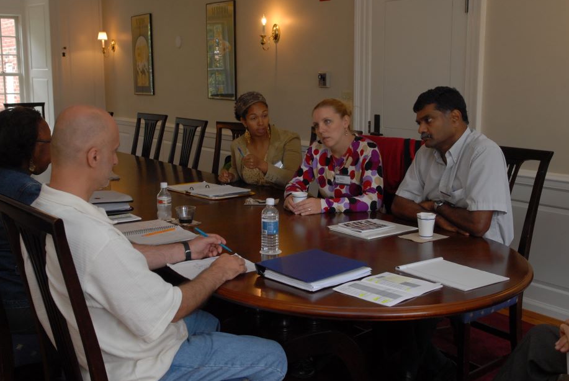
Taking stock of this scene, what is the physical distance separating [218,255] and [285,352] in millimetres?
397

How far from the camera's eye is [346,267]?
1.85m

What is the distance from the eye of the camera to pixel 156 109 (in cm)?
728

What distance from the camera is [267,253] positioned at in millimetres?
2099

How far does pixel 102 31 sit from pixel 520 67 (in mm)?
6087

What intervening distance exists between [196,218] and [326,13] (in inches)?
107

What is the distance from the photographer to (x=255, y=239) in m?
2.31

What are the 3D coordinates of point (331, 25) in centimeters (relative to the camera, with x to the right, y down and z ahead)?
(37, -128, 480)

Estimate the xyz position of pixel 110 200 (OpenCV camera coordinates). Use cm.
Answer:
(-82, 5, 289)

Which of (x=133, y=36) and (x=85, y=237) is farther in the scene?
(x=133, y=36)

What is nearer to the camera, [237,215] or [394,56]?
[237,215]

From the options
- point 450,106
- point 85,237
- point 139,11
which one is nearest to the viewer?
point 85,237

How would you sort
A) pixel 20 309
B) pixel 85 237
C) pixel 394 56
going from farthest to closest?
1. pixel 394 56
2. pixel 20 309
3. pixel 85 237

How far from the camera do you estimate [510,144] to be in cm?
370

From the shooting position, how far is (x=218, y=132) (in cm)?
434

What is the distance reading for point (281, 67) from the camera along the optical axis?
5358mm

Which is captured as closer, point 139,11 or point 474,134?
point 474,134

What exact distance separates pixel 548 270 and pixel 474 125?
3.13 ft

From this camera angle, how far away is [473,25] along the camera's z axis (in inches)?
148

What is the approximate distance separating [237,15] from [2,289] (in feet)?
13.7

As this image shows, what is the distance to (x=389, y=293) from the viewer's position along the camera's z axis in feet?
5.65

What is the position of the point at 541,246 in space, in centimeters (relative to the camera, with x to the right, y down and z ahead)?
(147, 32, 360)

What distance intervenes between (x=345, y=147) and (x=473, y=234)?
839mm
